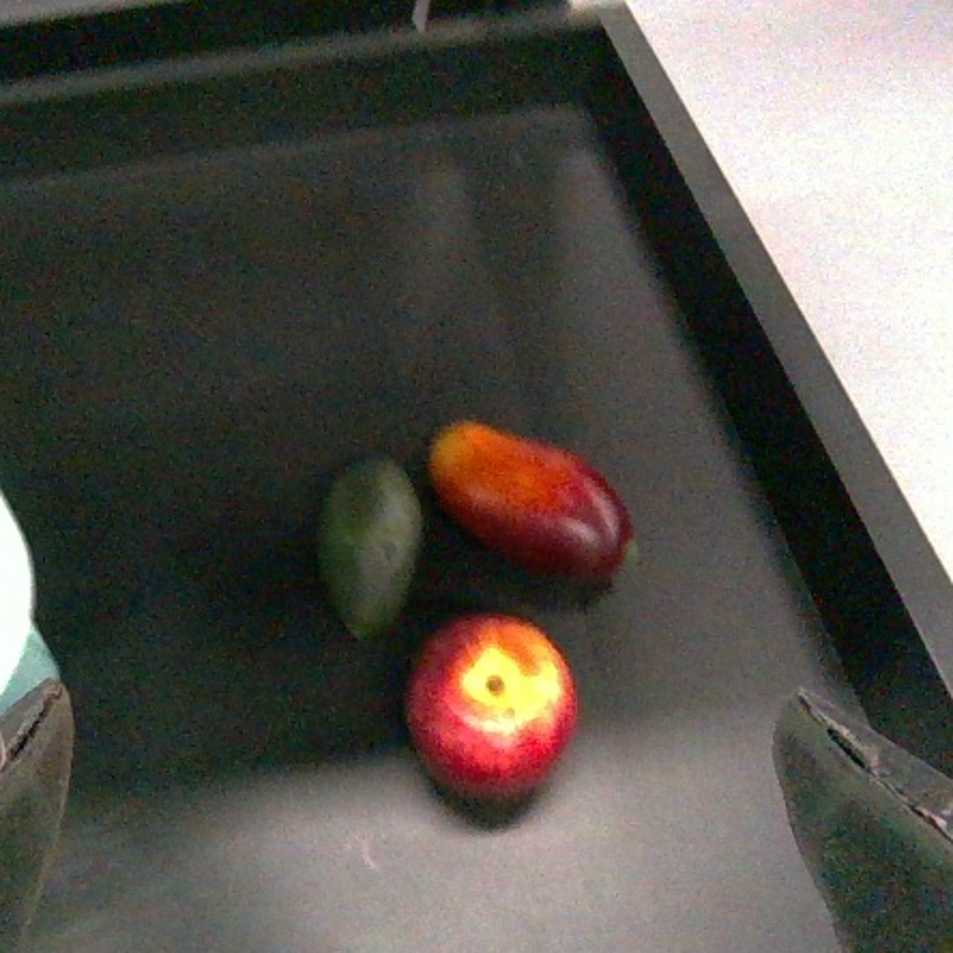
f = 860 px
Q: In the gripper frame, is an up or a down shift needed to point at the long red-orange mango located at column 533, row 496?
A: down
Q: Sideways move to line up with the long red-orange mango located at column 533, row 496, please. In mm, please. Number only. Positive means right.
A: +85
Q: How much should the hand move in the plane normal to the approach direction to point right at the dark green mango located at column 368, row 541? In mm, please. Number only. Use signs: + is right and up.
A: (-1, -158)
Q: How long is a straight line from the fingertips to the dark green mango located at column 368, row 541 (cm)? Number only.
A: 34.0
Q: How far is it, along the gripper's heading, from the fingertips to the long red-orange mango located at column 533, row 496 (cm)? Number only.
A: 31.8
